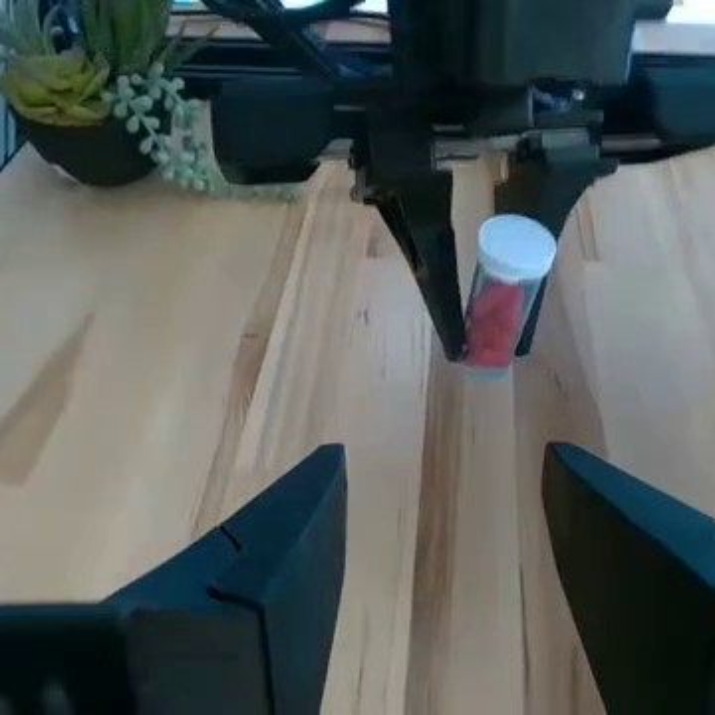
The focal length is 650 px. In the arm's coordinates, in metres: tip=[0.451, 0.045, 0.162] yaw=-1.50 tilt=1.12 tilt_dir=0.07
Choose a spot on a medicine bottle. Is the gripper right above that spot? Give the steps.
Medicine bottle: at (499, 302)
Going straight down, the gripper lands: below the picture
Error right in the picture ≈ 0.026 m
Error up in the picture ≈ 0.108 m
Picture right, in the arm's axes = (cos(yaw), sin(yaw)) = (cos(-1.50), sin(-1.50)) = (0.071, -0.997)
Picture up, in the arm's axes = (-sin(yaw), cos(yaw)) = (0.997, 0.071)
Move = error right × picture right + error up × picture up = 0.026 × (0.071, -0.997) + 0.108 × (0.997, 0.071) = (0.110, -0.018) m
Goal = tip + move = (0.451, 0.045) + (0.110, -0.018) = (0.561, 0.027) m
Length of the move = √(0.110² + (-0.018)²) = 0.111 m
Lined up (within 0.02 m)? 0.111 ≥ 0.02, so no
